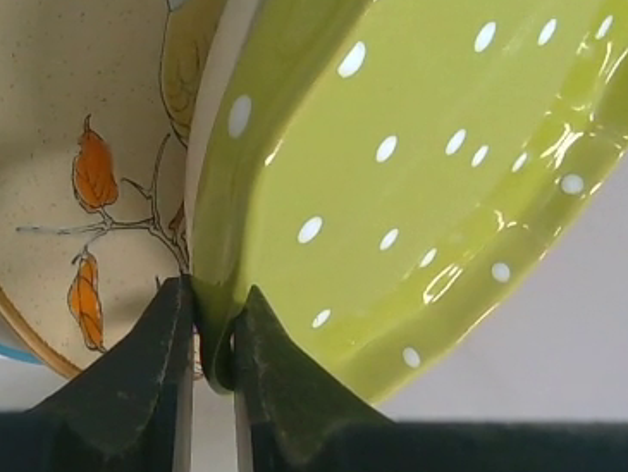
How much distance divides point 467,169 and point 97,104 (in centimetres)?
10.8

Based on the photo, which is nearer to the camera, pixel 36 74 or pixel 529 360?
pixel 36 74

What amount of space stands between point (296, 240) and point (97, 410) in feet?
0.270

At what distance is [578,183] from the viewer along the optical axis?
245mm

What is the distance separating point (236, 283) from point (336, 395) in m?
0.044

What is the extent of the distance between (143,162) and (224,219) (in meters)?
0.078

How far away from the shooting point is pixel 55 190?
0.166 m

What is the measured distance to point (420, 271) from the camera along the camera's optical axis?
228 millimetres

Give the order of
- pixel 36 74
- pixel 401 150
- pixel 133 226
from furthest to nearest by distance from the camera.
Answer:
pixel 133 226
pixel 401 150
pixel 36 74

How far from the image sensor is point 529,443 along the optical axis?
0.114 feet

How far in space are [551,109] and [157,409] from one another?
0.189 meters

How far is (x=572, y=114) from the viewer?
237mm

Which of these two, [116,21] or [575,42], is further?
[575,42]

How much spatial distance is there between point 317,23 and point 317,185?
0.155 feet

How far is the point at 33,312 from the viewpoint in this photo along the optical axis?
0.166m

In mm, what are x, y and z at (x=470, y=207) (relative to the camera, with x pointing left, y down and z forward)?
(-50, -9, 228)

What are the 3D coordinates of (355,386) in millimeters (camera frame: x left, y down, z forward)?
(-12, 47, 219)

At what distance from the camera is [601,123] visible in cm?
24.0

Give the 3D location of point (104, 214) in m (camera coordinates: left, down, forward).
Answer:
(0.059, -0.006, 0.186)

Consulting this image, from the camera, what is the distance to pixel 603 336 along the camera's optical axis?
0.309m

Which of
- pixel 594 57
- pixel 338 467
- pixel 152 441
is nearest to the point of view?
pixel 338 467

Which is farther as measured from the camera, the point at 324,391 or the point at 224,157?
the point at 224,157

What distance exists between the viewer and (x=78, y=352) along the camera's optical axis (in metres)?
0.185
